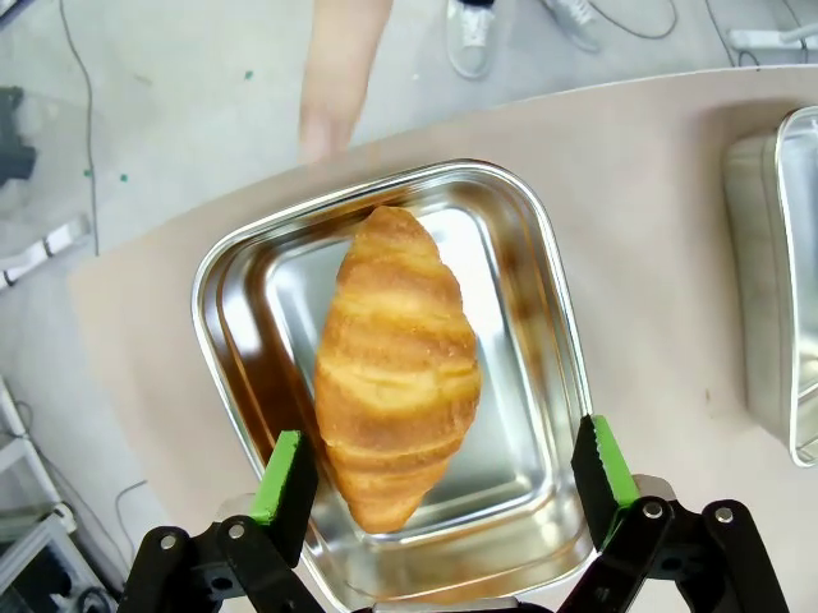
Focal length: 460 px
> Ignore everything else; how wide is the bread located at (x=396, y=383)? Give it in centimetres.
6.5cm wide.
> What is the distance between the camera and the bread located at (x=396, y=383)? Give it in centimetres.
Its depth is about 16.4cm.
